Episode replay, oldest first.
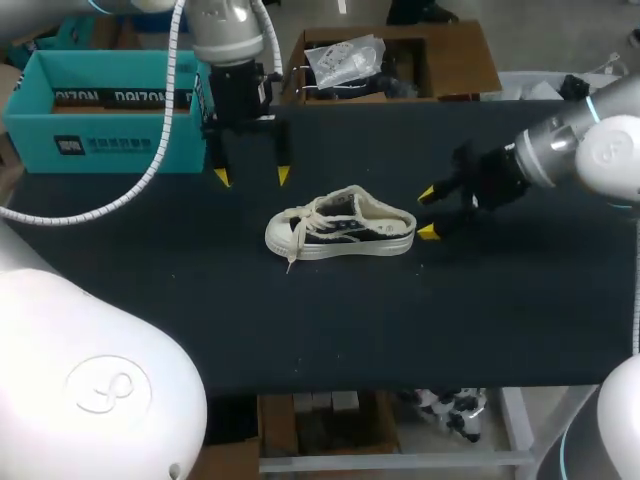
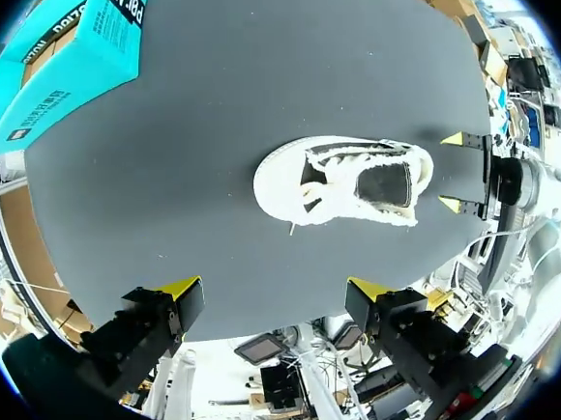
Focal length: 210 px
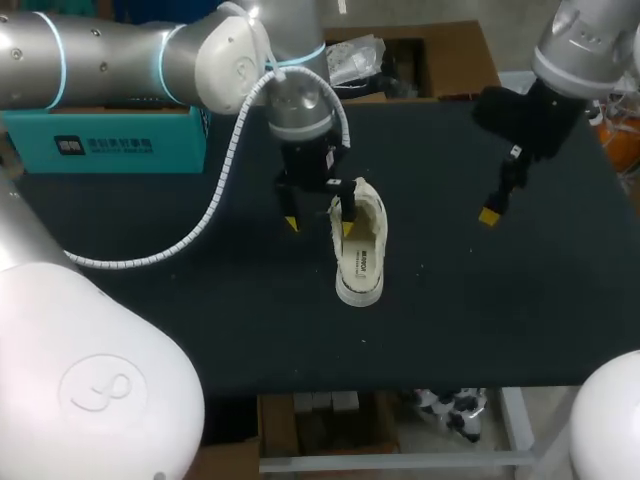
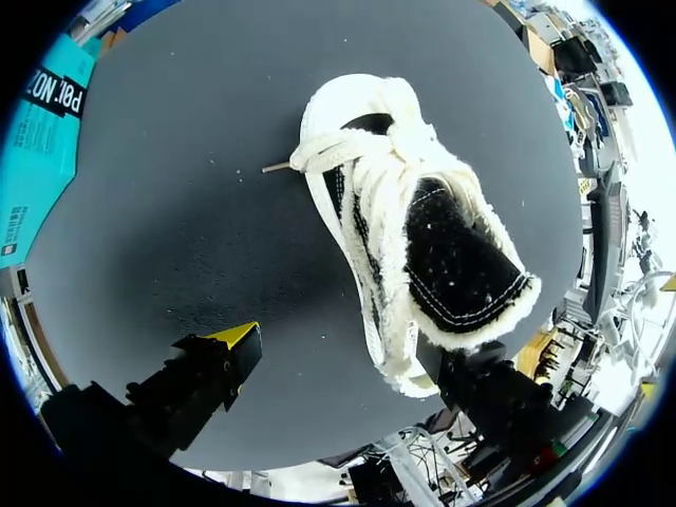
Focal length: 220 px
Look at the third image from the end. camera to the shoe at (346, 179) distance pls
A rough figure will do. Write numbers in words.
Nineteen centimetres
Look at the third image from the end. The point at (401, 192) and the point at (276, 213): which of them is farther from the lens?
The point at (276, 213)
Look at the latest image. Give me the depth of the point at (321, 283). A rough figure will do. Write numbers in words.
Seventeen centimetres
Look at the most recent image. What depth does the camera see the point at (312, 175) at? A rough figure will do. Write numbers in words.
Thirteen centimetres
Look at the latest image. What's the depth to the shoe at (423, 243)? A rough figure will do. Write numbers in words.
Eight centimetres
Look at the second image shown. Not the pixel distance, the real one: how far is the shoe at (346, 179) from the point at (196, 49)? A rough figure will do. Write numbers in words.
Twenty-five centimetres
